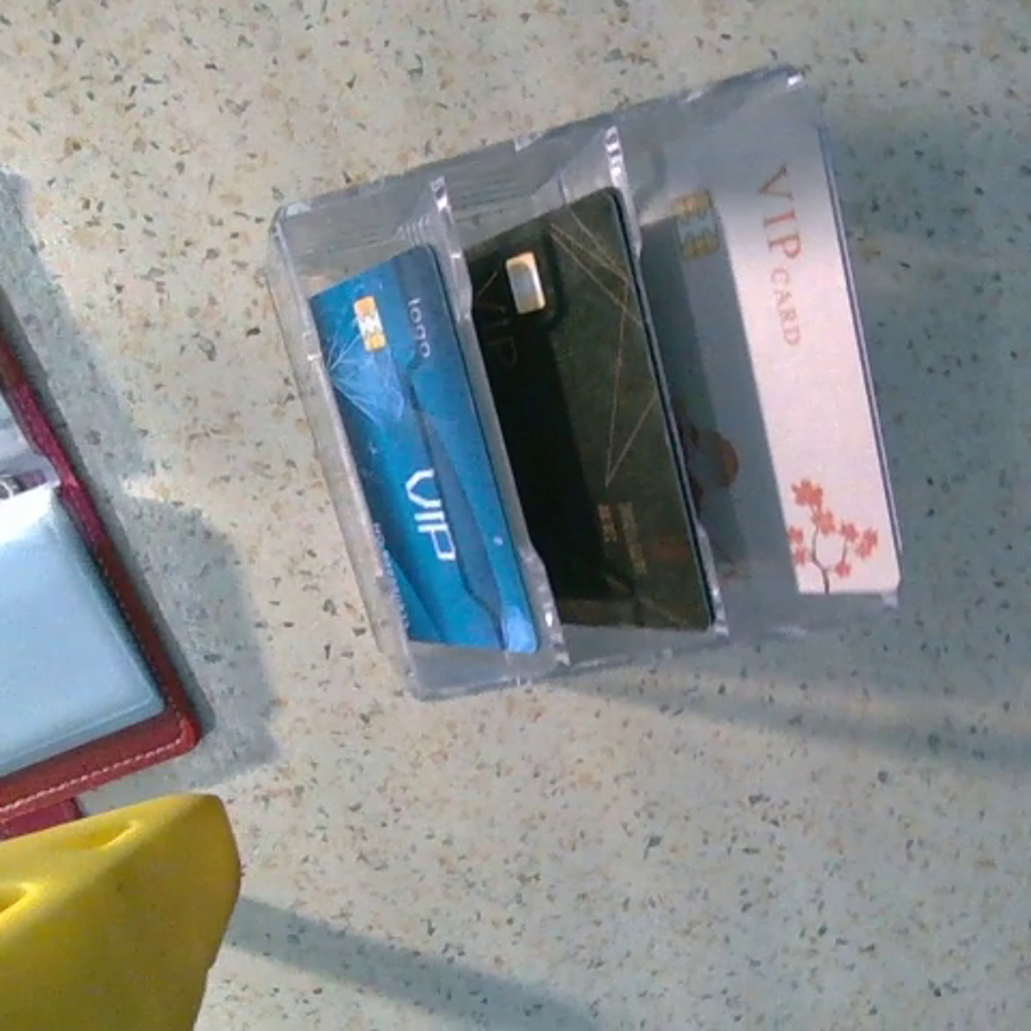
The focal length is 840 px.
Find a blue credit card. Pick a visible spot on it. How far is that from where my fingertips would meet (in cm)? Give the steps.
Where the fingertips would meet: pixel (647, 836), depth ≈ 9.3 cm
Blue credit card: pixel (389, 344), depth ≈ 17.8 cm
Ahead = object depth − fingertip depth = 17.8 − 9.3 = 8.5 cm
Right of the fingertips ≈ -5.3 cm
Down from the fingertips ≈ -7.3 cm
Straight-line distance = √(ahead² + right² + down²) = √(8.5² + (-5.3)² + (-7.3)²) = 12.4 cm
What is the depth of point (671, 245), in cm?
16.3
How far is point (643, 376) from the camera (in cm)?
15.8
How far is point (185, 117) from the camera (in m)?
0.196
